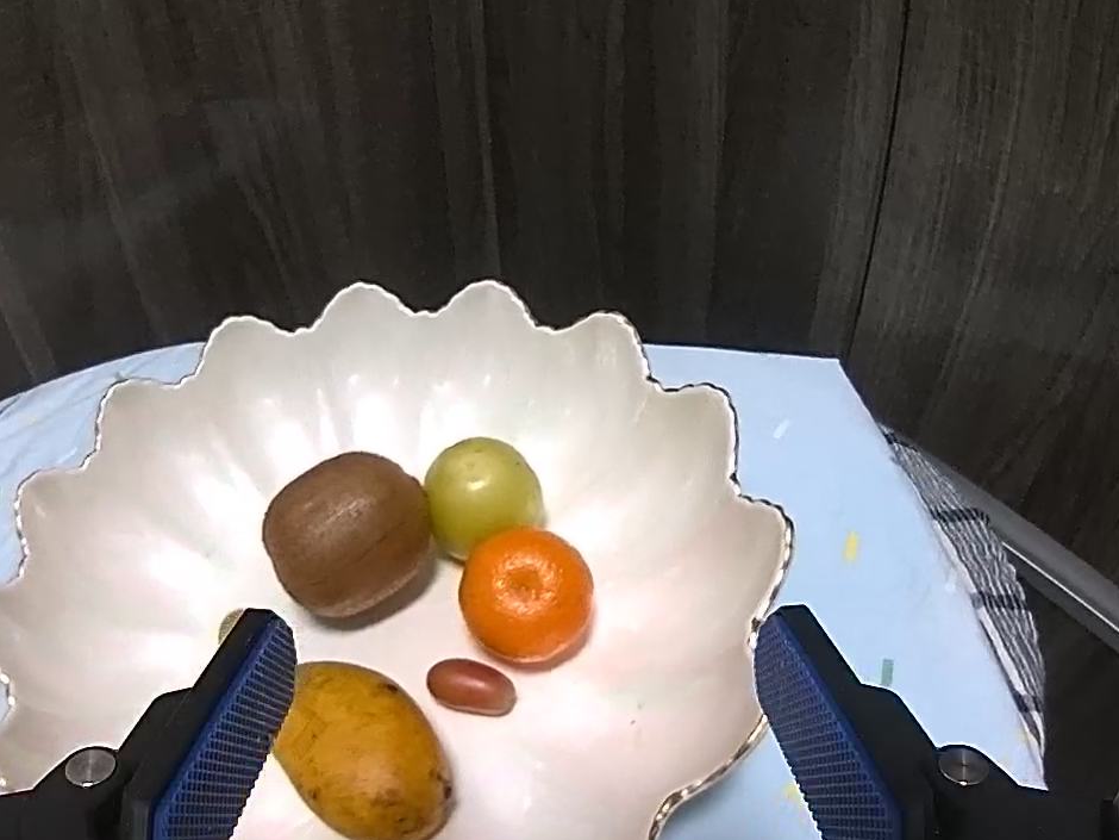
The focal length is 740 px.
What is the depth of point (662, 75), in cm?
44.0
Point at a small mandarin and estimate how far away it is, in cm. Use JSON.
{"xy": [526, 593], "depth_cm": 24.2}
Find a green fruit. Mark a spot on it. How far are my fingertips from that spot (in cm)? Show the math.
Where the fingertips would meet: at (532, 624), depth ≈ 12.9 cm
Green fruit: at (485, 498), depth ≈ 27.2 cm
Forward = object depth − fingertip depth = 27.2 − 12.9 = 14.3 cm
Right of the fingertips ≈ -1.6 cm
Down from the fingertips ≈ -0.8 cm
Distance = √(forward² + right² + down²) = √(14.3² + (-1.6)² + (-0.8)²) = 14.4 cm
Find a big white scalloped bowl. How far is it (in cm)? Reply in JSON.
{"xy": [133, 552], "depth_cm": 27.9}
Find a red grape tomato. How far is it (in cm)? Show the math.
Pixel: (473, 685)
Edge pixels: (427, 676), (517, 698)
Size in the image = √((517 − 427)² + (698 − 676)²) = 93 px
Actual size ≈ 3.2 cm
Depth = focal length × actual size / size in the image = 740 × 3.2 / 93 = 25.5 cm
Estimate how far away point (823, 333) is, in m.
0.43
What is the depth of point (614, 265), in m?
0.57
